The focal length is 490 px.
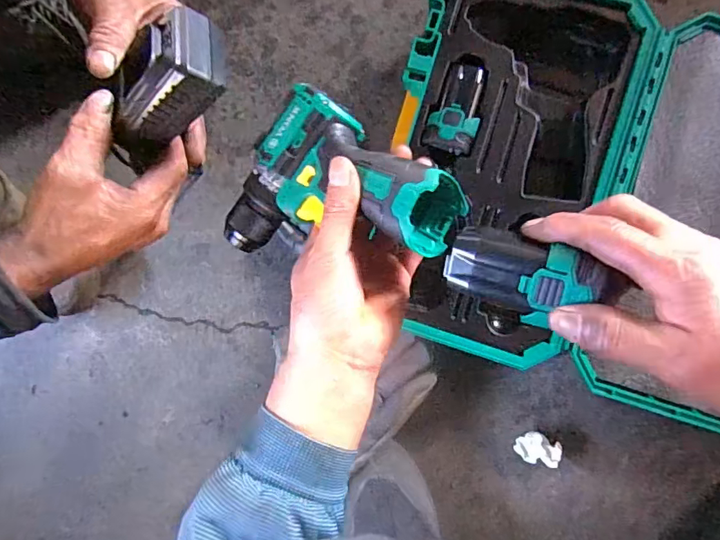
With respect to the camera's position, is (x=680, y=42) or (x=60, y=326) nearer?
(x=680, y=42)

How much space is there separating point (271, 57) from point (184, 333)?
13.69 inches

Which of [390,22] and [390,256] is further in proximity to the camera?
[390,22]

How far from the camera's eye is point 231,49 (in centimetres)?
59.8

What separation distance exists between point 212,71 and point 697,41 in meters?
0.461

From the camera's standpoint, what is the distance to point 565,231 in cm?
26.6

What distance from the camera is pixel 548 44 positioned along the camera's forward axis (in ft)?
1.646

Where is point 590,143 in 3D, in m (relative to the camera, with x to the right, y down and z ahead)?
(0.228, -0.125, 0.479)

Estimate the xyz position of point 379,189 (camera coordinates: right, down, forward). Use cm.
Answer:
(1.3, -5.1, 31.3)

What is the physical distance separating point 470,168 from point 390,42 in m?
0.196

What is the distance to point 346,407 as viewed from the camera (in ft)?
1.030

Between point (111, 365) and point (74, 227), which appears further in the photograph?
point (111, 365)

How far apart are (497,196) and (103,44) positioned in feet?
1.179

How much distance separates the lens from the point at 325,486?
308mm

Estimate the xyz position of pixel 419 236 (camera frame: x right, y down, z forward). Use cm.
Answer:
(4.1, -2.3, 33.7)

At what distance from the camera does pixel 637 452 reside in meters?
0.517

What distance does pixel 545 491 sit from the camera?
1.734ft

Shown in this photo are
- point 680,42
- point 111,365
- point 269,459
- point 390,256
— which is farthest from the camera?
point 111,365

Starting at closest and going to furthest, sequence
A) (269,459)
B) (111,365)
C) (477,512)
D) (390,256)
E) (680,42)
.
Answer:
(269,459) < (390,256) < (680,42) < (477,512) < (111,365)

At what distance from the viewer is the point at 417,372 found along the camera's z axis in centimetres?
49.7

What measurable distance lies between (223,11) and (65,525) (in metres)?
0.659

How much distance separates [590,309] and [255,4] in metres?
0.538

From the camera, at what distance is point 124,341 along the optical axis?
604 millimetres
